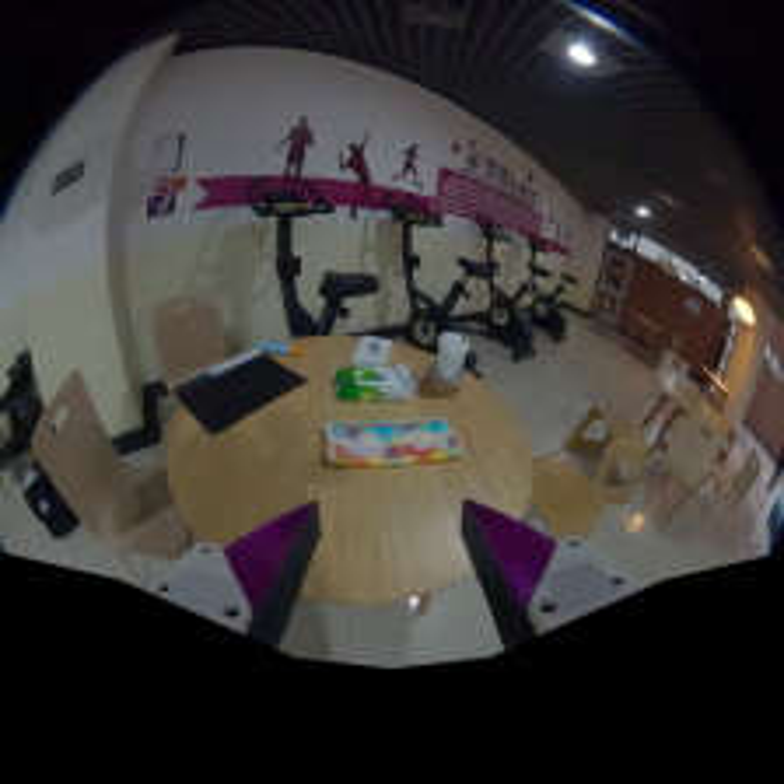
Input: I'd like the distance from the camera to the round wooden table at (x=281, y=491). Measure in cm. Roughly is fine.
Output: 51 cm.
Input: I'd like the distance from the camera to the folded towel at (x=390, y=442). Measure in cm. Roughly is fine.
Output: 65 cm.
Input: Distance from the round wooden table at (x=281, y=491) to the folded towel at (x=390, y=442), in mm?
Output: 250 mm.
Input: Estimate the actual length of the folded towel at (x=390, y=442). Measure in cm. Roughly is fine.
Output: 28 cm.
